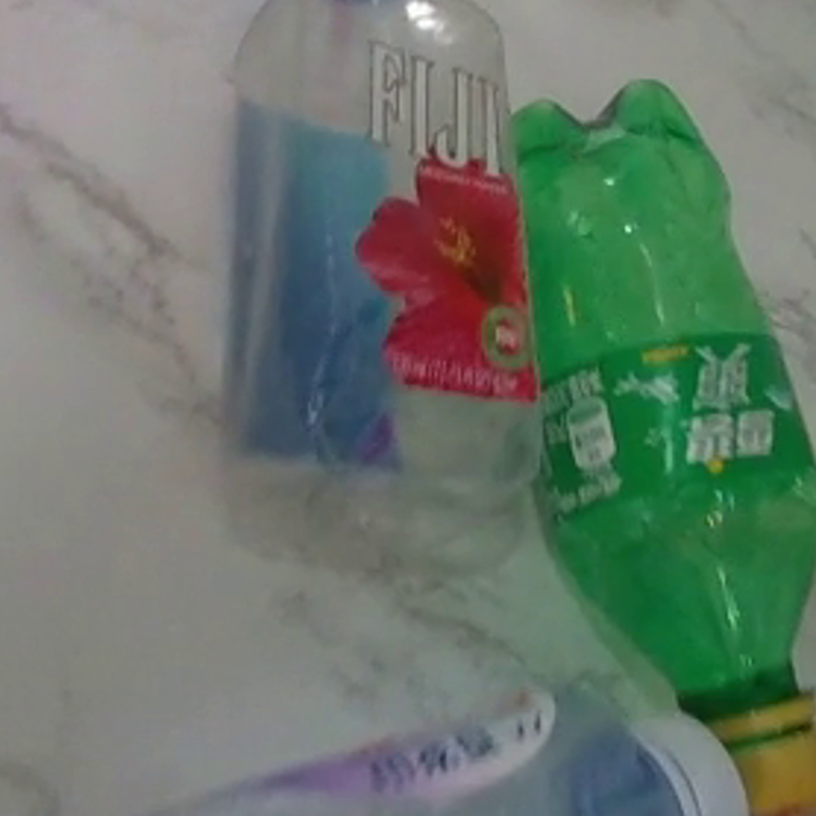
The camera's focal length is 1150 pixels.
Estimate the real-world distance between the dimpled green bottle near 679,485 and the blue-capped bottle near 380,333. In centimetres, please.

7 cm

What length does the dimpled green bottle near 679,485 have? In centimetres, please.

15 cm

Measure the width of the dimpled green bottle near 679,485 from the image. In centimetres, please.

6 cm

Range to the blue-capped bottle near 380,333? In centimetres, please.

21 cm

Give the depth of the dimpled green bottle near 679,485 relative to the camera. In centimetres, please.

23 cm

